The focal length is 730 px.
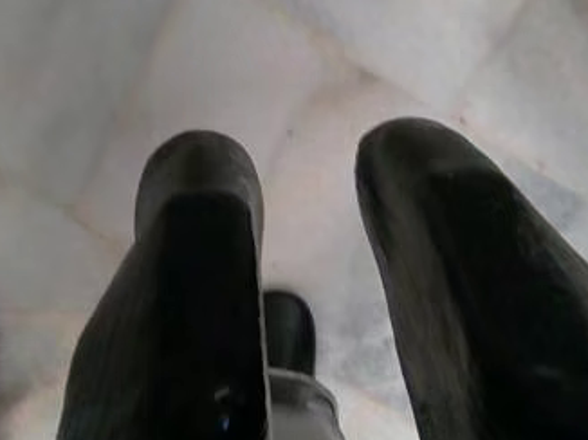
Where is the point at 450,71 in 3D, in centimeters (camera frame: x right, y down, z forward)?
(14.0, -13.5, 67.0)

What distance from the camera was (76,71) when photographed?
65.8cm

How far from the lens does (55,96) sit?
0.658 m

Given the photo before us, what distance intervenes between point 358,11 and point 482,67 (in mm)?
123

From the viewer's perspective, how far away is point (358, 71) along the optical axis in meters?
0.667

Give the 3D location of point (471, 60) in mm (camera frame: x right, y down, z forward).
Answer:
(160, -145, 671)

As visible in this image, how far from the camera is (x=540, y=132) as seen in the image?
675mm

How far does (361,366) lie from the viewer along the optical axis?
67.4 centimetres

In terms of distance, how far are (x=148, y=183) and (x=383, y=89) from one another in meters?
0.589

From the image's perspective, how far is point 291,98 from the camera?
66.5 centimetres

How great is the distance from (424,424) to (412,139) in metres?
0.033

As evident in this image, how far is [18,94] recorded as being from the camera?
2.155 feet

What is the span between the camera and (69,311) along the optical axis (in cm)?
66.2

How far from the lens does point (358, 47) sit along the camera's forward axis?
2.186ft

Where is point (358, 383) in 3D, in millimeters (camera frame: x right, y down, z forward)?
(55, 144, 674)

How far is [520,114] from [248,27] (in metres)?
0.259

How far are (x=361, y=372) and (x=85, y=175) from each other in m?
0.306
